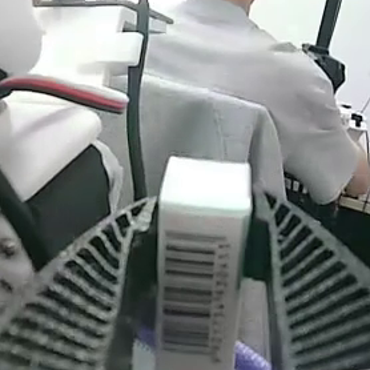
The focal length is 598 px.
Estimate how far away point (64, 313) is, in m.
0.09
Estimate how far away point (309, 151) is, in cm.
99.3
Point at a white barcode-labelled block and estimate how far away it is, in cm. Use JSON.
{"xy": [199, 297], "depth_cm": 13.1}
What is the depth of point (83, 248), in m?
0.11
